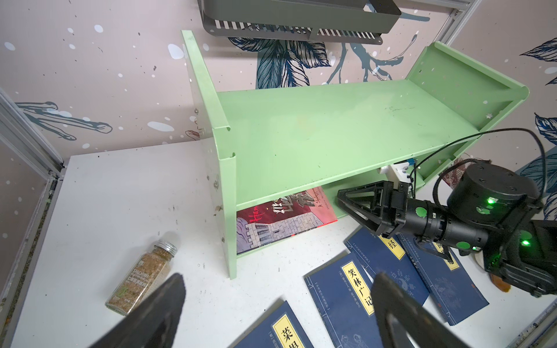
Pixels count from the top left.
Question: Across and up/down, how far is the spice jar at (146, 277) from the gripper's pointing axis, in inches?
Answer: It's 8.8 in to the left and 8.6 in down.

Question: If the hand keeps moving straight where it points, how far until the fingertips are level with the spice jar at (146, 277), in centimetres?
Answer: About 16.5 cm along the axis.

